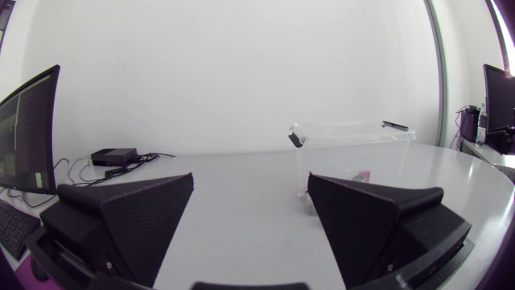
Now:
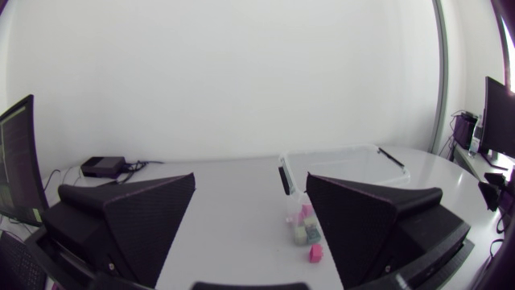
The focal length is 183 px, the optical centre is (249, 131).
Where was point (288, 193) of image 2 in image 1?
[298, 144]
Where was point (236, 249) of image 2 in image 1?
[245, 218]
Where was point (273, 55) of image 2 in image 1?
[280, 53]
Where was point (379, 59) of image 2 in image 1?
[378, 56]
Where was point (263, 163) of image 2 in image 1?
[273, 155]
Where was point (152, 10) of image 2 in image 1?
[171, 13]
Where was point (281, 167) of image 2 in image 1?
[291, 135]
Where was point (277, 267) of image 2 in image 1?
[289, 234]
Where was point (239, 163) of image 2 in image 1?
[249, 154]
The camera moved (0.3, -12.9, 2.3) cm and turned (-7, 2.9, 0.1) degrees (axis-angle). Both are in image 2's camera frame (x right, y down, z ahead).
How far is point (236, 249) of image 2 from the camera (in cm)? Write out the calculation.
Same point in image 1: (245, 218)
Lens distortion: too large to triangulate
Depth ≈ 35.8 cm
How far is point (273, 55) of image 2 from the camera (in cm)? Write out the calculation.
Same point in image 1: (280, 53)
Lens distortion: too large to triangulate
Depth ≈ 67.6 cm
